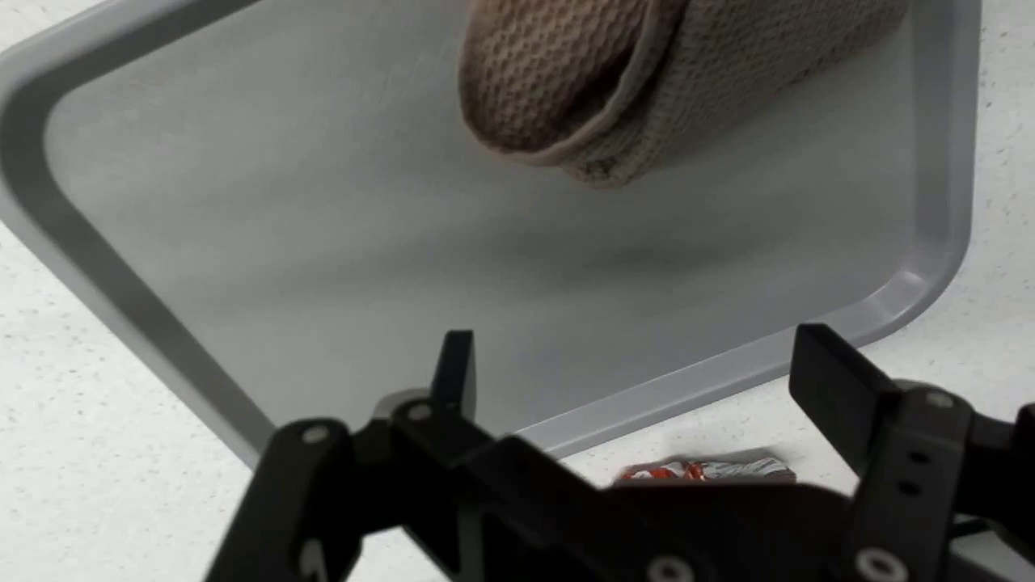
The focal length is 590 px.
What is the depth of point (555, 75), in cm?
19.2
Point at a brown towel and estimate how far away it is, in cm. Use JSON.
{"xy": [598, 78], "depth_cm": 19.8}
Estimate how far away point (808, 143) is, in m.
0.289
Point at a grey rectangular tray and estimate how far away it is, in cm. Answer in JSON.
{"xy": [256, 195], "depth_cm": 27.0}
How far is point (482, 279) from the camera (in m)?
0.307
